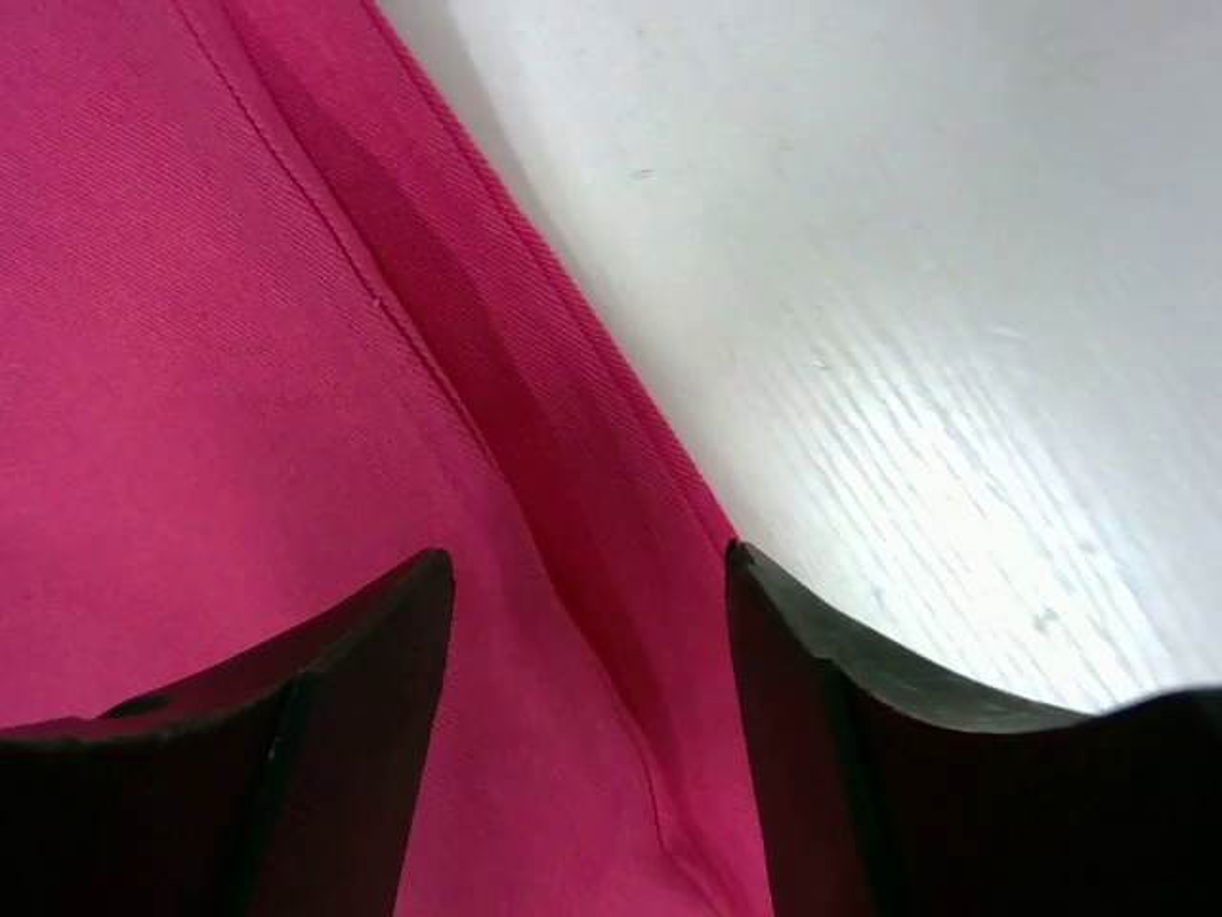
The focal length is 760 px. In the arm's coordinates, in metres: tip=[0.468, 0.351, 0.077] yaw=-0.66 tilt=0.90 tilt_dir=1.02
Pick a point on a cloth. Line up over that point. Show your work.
Cloth: at (298, 358)
Where the gripper would land: (611, 546)
Error right in the image: about -0.078 m
Error up in the image: about 0.047 m
Image right, in the arm's axes = (cos(yaw), sin(yaw)) = (cos(-0.66), sin(-0.66)) = (0.790, -0.613)
Image up, in the arm's axes = (-sin(yaw), cos(yaw)) = (0.613, 0.790)
Move = error right * image right + error up * image up = -0.078 * (0.790, -0.613) + 0.047 * (0.613, 0.790) = (-0.033, 0.085) m
New position = tip + move = (0.468, 0.351) + (-0.033, 0.085) = (0.435, 0.436) m
Distance to move = sqrt((-0.033)^2 + 0.085^2) = 0.091 m
Lined up before the move (within 0.02 m)? 0.091 >= 0.02, so no
